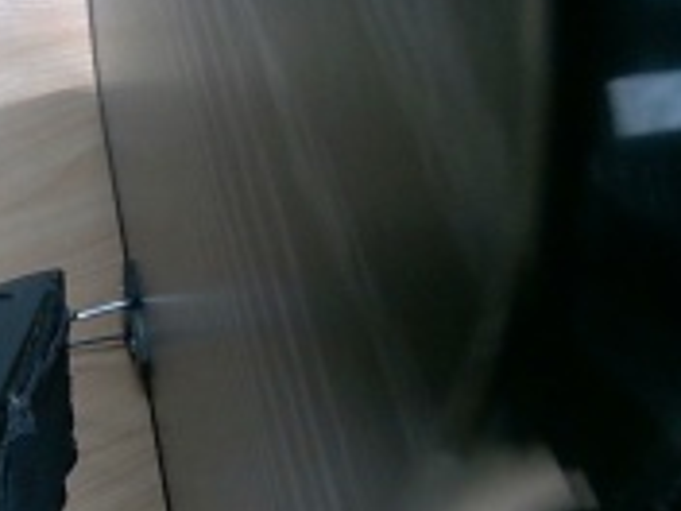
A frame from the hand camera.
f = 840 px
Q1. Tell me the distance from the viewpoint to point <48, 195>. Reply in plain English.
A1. Point <48, 195> lies at roughly 36.0 centimetres from the camera.

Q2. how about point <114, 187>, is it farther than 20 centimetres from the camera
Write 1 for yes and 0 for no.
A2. 1

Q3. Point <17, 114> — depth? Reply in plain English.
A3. Looking through the camera, point <17, 114> is about 37.8 centimetres away.

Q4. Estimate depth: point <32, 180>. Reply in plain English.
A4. From the viewpoint of this photo, point <32, 180> is 36.1 centimetres away.

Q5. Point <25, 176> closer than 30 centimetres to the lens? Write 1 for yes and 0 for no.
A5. 0

